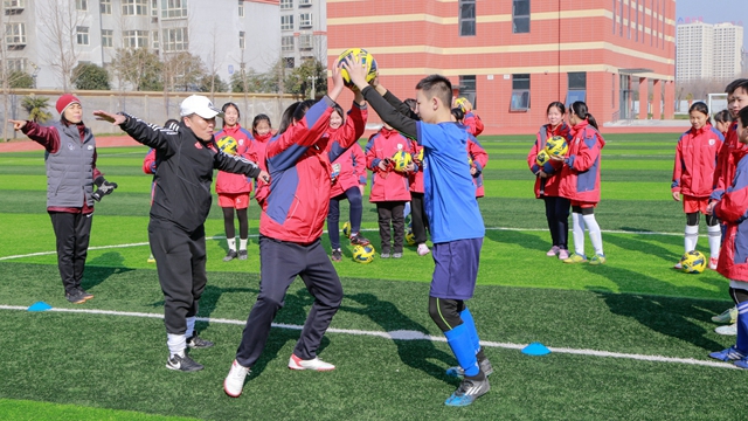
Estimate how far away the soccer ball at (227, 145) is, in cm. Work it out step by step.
Opposite edges: (216, 143), (237, 143)
True span: about 29.8 cm
Span in pixels = 237 - 216 = 21 px
Focal length: about 740 px
Depth = focal length * true span / span in pixels = 740 * 29.8 / 21 = 1050.1 cm
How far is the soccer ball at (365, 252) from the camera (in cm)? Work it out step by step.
Opposite edges: (352, 252), (375, 252)
True span: about 32.7 cm
Span in pixels = 375 - 352 = 23 px
Depth = focal length * true span / span in pixels = 740 * 32.7 / 23 = 1052.1 cm
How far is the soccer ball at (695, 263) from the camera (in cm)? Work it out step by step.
Opposite edges: (679, 262), (706, 262)
True span: about 34.6 cm
Span in pixels = 706 - 679 = 27 px
Depth = focal length * true span / span in pixels = 740 * 34.6 / 27 = 948.3 cm
